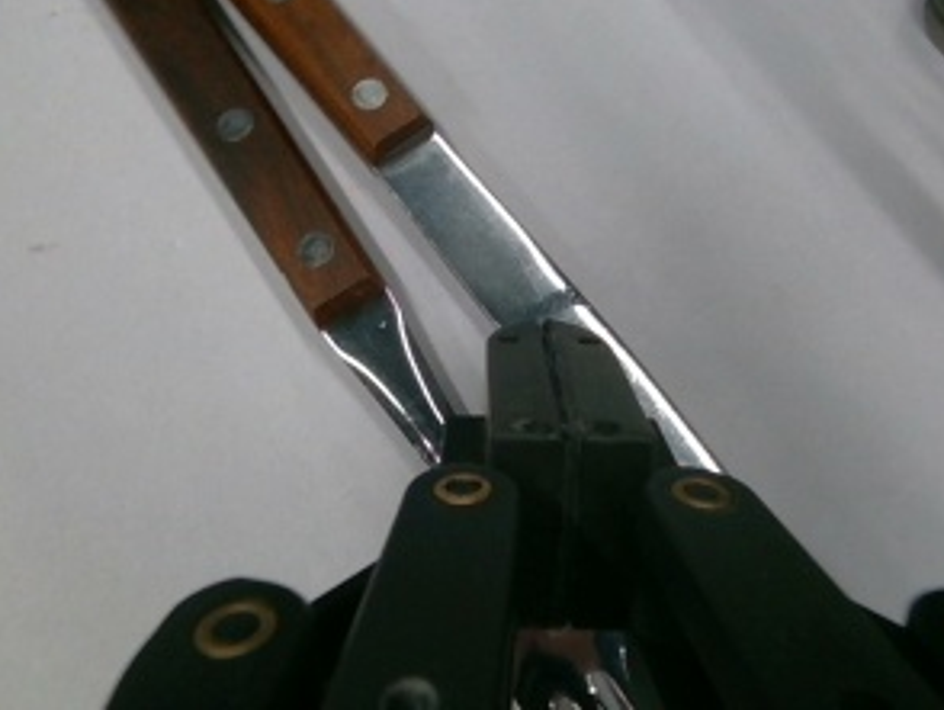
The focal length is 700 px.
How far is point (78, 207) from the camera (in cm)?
12.1
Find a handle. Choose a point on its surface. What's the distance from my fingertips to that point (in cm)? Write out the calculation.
Where the fingertips would meet: pixel (526, 365), depth: about 11.2 cm
Handle: pixel (181, 53), depth: about 12.3 cm
Ahead = object depth - fingertip depth = 12.3 - 11.2 = 1.1 cm
Right of the fingertips: about -6.0 cm
Down from the fingertips: about -5.5 cm
Distance = sqrt(ahead^2 + right^2 + down^2) = sqrt(1.1^2 + (-6.0)^2 + (-5.5)^2) = 8.2 cm
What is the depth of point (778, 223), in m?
0.12
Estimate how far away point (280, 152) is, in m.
0.12
